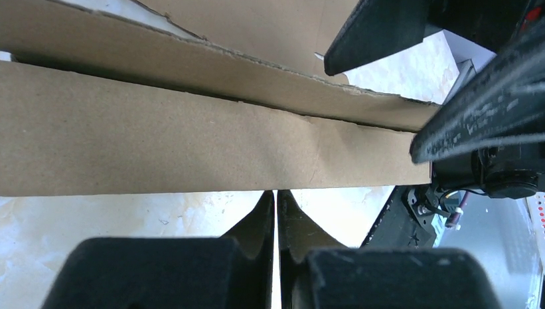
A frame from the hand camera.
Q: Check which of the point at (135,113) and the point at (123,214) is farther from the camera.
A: the point at (123,214)
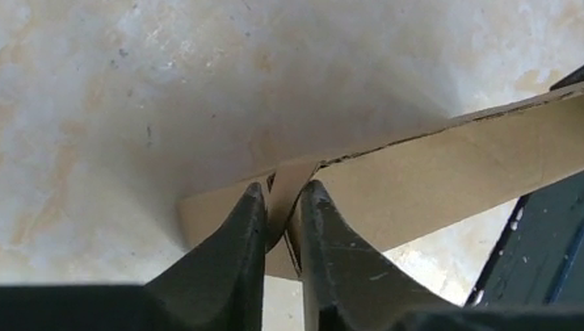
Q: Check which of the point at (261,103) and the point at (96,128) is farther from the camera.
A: the point at (261,103)
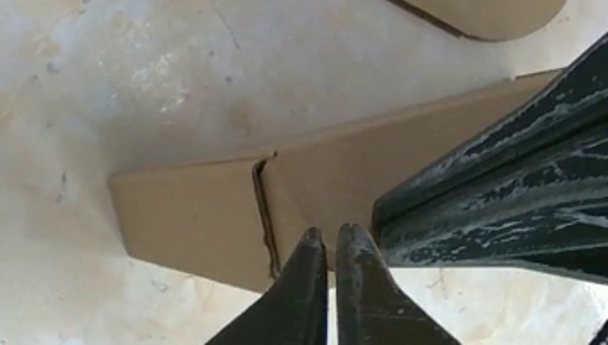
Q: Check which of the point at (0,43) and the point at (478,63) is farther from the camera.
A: the point at (478,63)
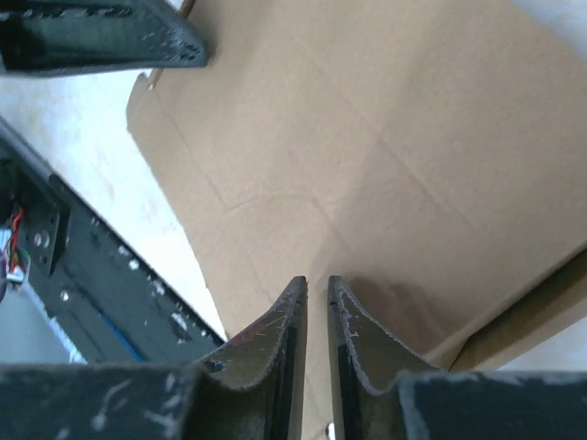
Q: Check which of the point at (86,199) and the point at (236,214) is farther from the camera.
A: the point at (86,199)
